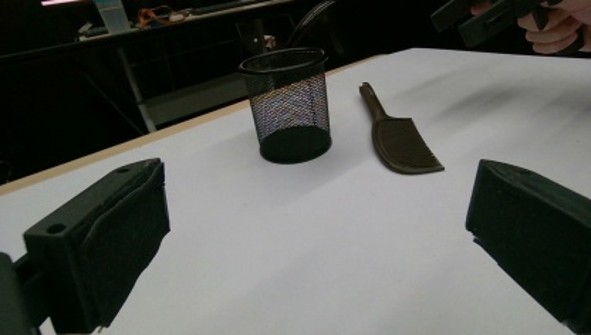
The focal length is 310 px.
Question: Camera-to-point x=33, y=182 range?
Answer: 380mm

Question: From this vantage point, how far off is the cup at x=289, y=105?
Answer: 298mm

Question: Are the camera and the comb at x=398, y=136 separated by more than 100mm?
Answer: yes

